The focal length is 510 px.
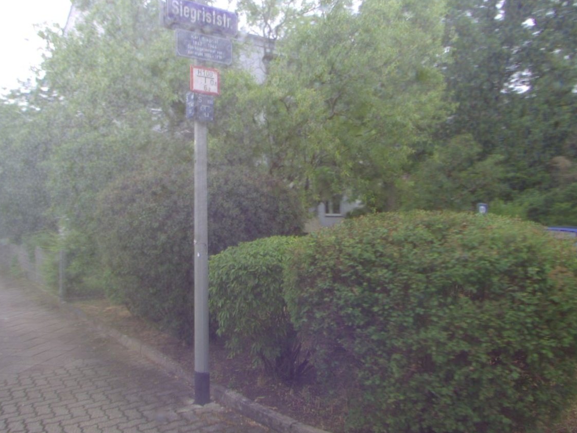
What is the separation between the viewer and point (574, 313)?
2716 mm

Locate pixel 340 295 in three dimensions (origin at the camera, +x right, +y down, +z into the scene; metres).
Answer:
(0.30, 0.46, 3.09)

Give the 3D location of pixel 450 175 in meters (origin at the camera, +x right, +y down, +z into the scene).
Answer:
(5.17, -1.25, 17.06)

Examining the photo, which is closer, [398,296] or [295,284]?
[398,296]

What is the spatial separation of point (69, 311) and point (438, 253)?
723 cm

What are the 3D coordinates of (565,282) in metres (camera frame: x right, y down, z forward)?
(1.41, 0.33, 2.75)

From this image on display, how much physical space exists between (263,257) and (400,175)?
448 centimetres

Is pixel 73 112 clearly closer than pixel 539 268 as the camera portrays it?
No

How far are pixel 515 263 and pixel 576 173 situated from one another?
66.6ft

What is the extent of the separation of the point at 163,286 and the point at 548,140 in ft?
67.4

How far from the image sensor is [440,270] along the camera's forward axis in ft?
9.31

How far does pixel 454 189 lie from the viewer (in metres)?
17.3

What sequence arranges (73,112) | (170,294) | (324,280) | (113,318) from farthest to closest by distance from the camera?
1. (113,318)
2. (73,112)
3. (170,294)
4. (324,280)

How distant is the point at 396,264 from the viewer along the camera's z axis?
2.94 m

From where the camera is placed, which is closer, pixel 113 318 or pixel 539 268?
pixel 539 268

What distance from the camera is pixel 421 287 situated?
2.85m

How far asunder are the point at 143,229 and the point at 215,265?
95 cm

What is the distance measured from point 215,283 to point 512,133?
985 inches

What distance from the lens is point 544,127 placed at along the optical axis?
21438 mm

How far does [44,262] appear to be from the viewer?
9856 millimetres

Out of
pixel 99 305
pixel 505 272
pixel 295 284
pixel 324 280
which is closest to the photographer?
pixel 505 272

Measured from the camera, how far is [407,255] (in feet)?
9.62

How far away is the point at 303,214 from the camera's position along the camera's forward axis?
6130 mm
